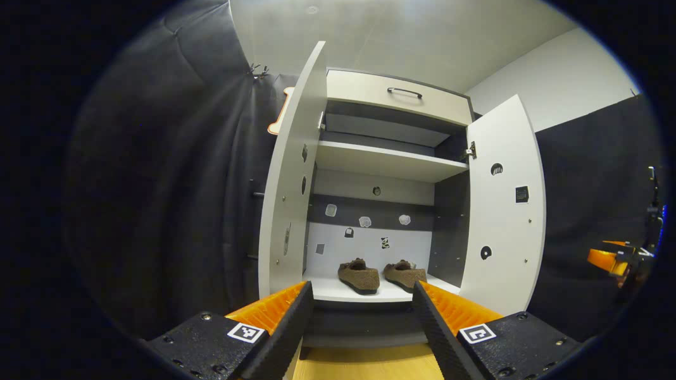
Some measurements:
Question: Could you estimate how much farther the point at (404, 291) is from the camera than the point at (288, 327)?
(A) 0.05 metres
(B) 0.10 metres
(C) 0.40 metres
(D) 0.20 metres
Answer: C

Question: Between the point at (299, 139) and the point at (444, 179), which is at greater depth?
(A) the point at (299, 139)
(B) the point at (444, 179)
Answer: B

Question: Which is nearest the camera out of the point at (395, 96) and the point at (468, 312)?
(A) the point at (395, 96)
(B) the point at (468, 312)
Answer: B

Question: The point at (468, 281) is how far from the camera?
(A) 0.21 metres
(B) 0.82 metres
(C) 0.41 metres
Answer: C

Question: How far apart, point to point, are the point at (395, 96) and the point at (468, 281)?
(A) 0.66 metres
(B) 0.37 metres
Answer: A

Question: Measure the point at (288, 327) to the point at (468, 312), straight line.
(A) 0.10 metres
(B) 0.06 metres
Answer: A

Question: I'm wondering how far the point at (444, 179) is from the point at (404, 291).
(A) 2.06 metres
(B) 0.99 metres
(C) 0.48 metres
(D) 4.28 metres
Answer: C

